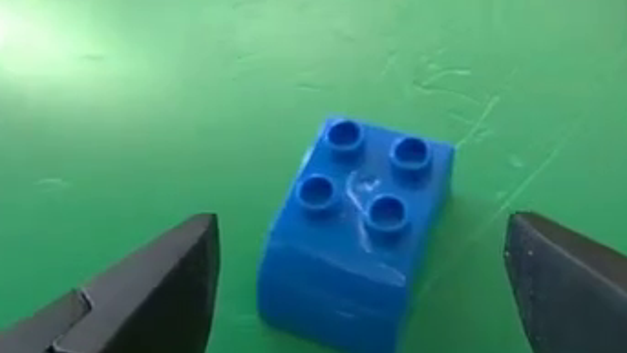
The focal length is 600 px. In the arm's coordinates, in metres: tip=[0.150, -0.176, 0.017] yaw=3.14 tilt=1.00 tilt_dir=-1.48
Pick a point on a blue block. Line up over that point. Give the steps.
Blue block: at (359, 238)
Spot straight below the gripper: (385, 280)
Gap right in the picture ≈ -0.005 m
Gap up in the picture ≈ 0.010 m
Picture right, in the arm's axes = (cos(yaw), sin(yaw)) = (cos(3.14), sin(3.14)) = (-1.000, 0.002)
Picture up, in the arm's axes = (-sin(yaw), cos(yaw)) = (-0.002, -1.000)
Move = gap right · picture right + gap up · picture up = -0.005 · (-1.000, 0.002) + 0.010 · (-0.002, -1.000) = (0.005, -0.010) m
Target = tip + move = (0.150, -0.176) + (0.005, -0.010) = (0.155, -0.186) m
Length of the move = √(0.005² + (-0.010)²) = 0.011 m
Lined up before the move (within 0.02 m)? 0.011 < 0.02, so yes
